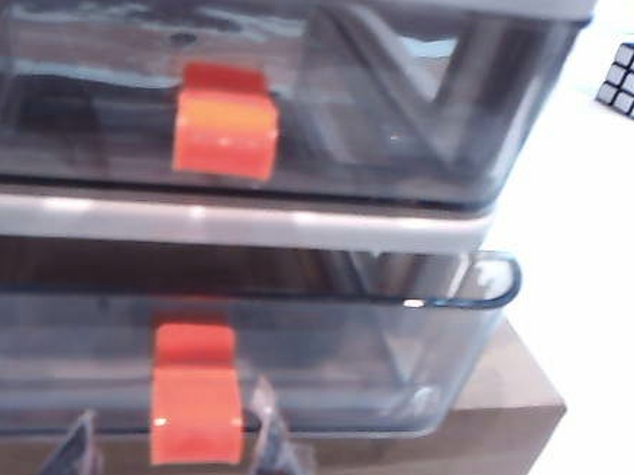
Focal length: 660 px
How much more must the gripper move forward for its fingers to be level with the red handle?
approximately 2 cm

